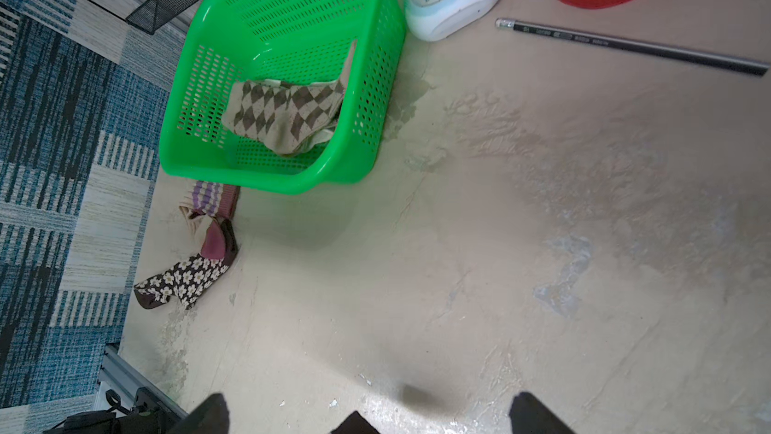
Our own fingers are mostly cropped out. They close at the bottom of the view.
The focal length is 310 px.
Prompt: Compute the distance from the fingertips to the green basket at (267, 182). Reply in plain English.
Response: Approximately 10in.

